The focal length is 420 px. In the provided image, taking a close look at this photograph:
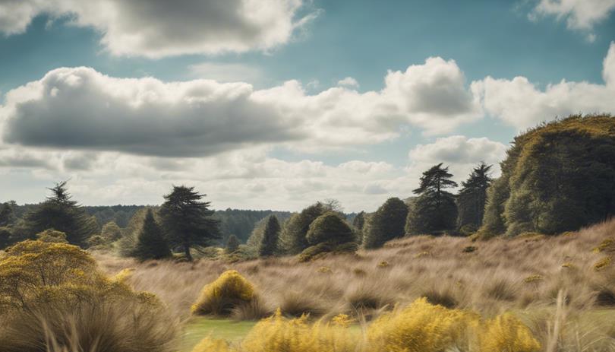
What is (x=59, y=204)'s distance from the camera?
131 ft

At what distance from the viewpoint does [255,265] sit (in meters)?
18.2

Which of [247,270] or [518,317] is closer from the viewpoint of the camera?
[518,317]

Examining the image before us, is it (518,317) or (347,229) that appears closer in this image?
(518,317)

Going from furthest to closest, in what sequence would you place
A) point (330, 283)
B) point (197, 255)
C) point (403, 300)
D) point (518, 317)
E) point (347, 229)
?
point (197, 255) > point (347, 229) > point (330, 283) > point (403, 300) > point (518, 317)

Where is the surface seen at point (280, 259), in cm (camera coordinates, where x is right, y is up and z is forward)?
(-154, -481, 2367)

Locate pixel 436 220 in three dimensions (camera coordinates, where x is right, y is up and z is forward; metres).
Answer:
(12.92, -4.46, 41.63)

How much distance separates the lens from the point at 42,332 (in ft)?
11.2

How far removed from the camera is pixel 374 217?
5105cm

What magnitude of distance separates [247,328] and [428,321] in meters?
3.46

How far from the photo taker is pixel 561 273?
27.9 feet

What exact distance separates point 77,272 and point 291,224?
37616 mm

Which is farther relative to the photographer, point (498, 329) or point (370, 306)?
point (370, 306)

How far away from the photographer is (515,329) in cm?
351

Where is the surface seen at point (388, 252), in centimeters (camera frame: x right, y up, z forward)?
(461, -435, 2356)

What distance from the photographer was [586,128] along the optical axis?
25.6 m

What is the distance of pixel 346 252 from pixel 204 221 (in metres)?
18.7

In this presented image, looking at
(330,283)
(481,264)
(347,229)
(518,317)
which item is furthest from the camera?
(347,229)

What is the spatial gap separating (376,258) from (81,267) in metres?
15.1

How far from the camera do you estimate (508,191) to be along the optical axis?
35131 millimetres

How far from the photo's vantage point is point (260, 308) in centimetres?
728

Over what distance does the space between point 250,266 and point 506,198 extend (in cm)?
2603

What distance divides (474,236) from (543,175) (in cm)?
542
